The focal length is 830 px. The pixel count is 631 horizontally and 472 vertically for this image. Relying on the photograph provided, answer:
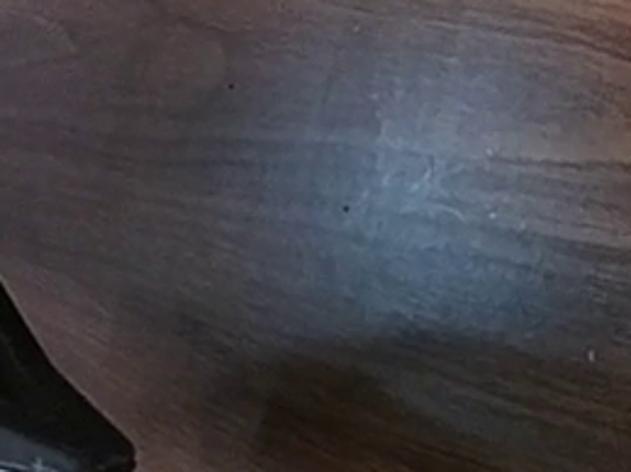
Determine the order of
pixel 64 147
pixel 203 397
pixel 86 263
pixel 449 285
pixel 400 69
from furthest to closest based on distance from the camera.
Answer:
pixel 64 147
pixel 86 263
pixel 203 397
pixel 400 69
pixel 449 285

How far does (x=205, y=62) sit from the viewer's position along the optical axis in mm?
272

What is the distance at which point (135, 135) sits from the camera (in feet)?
0.943

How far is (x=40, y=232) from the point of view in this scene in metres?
0.315

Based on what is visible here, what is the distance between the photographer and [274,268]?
0.240 m

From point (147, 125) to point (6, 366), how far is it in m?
0.146

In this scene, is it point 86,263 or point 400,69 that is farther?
point 86,263

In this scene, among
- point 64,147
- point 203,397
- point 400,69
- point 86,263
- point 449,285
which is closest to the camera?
point 449,285

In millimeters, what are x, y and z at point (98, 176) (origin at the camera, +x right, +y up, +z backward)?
(-79, 23, -297)

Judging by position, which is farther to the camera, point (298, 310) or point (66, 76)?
point (66, 76)

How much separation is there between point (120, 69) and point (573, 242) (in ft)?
0.609

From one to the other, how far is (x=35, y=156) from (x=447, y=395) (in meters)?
0.206

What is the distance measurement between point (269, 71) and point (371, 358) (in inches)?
3.81

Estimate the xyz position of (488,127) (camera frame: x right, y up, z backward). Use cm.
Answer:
(4.3, 2.8, -20.6)

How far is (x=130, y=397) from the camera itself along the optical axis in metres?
0.269

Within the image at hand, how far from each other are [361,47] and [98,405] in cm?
14.9

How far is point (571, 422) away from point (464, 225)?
5.6cm

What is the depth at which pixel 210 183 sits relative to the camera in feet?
0.856

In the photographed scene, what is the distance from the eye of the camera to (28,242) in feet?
1.048

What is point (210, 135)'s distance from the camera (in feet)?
0.869

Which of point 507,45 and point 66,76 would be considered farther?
point 66,76

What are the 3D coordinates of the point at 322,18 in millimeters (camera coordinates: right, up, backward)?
(1, 66, -245)

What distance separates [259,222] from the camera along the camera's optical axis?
246 mm
